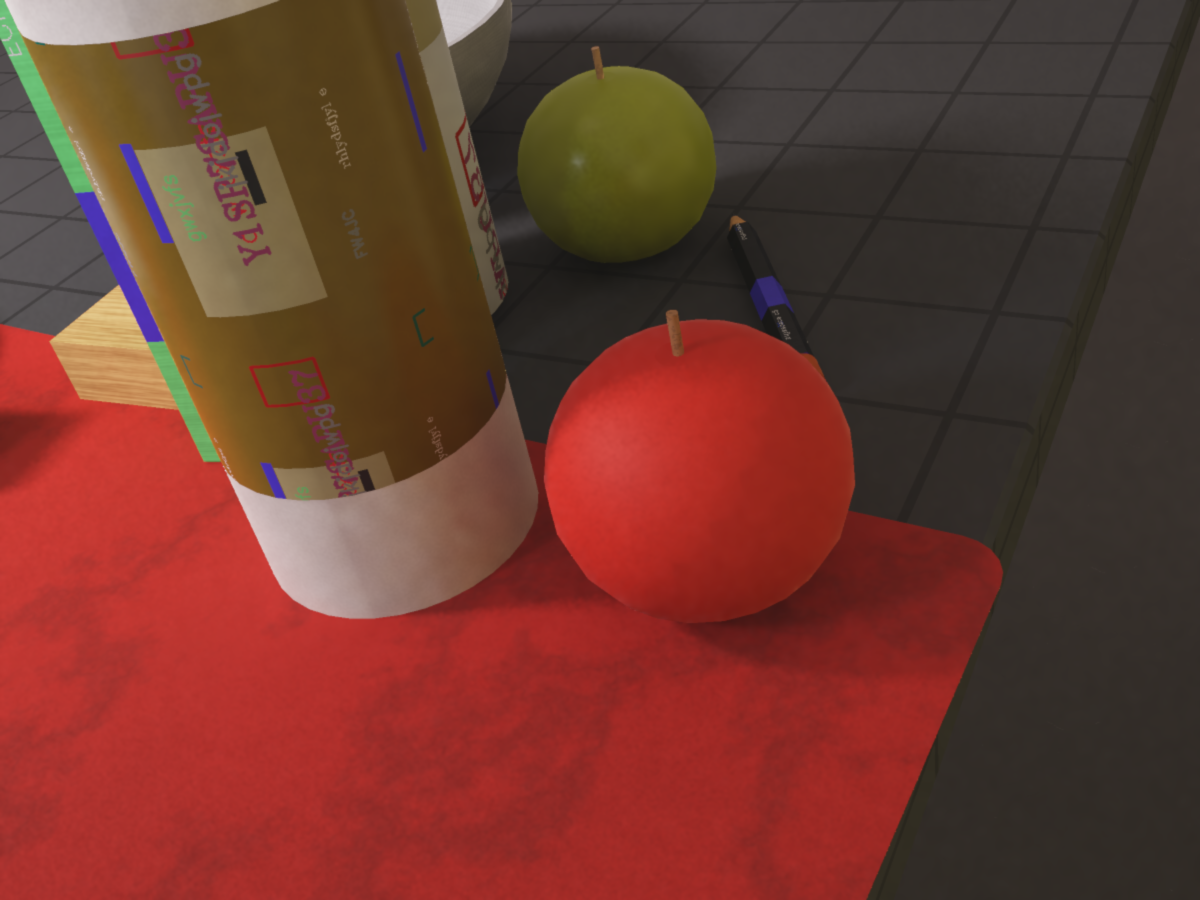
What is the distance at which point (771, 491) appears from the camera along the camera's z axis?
0.249 m

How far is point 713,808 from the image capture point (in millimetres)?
248

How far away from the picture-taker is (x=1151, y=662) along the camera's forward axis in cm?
129.5

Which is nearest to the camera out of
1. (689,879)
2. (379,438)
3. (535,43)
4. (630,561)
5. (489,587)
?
(689,879)

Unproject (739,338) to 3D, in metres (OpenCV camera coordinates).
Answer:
(0.030, -0.024, 0.266)

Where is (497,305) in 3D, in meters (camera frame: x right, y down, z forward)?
(-0.035, -0.049, 0.411)

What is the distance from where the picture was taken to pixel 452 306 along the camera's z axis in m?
0.279

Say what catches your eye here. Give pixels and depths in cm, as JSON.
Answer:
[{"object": "pencil", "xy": [766, 289], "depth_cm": 38.3}]

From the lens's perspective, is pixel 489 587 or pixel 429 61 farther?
pixel 429 61

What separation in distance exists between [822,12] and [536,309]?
0.274 m

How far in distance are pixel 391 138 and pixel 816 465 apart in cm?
11.1

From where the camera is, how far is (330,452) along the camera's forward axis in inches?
10.92

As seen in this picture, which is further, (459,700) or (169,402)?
(169,402)

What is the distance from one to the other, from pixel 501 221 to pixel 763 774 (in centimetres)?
28.3

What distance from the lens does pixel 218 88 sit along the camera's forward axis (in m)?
0.226

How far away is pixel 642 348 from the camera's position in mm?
268

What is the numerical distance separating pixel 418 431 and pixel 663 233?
6.13 inches

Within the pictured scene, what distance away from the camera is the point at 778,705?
26.5 centimetres
